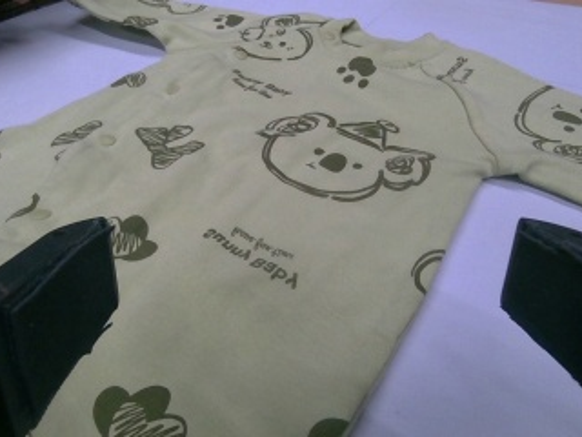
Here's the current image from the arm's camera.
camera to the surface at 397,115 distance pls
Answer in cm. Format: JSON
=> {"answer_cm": 23}
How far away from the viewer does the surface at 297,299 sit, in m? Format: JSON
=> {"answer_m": 0.15}
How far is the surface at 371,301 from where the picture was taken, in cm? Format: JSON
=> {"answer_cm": 15}
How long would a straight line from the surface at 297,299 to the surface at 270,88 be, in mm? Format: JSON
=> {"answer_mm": 161}
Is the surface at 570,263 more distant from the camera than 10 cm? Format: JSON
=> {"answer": false}
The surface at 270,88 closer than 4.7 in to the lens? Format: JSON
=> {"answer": false}
